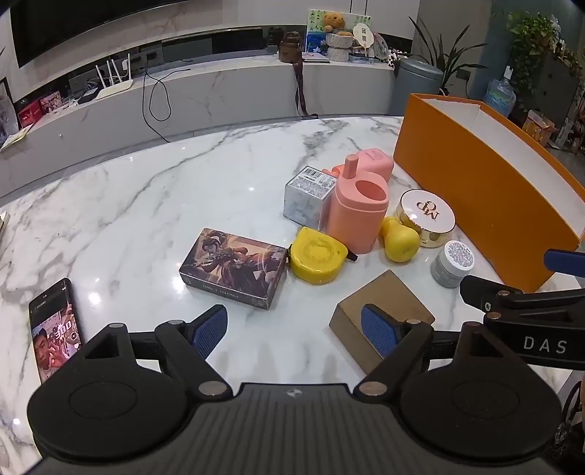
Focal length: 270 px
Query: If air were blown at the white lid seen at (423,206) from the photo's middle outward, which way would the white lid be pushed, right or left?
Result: Right.
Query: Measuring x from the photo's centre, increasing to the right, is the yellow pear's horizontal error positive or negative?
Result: Positive.
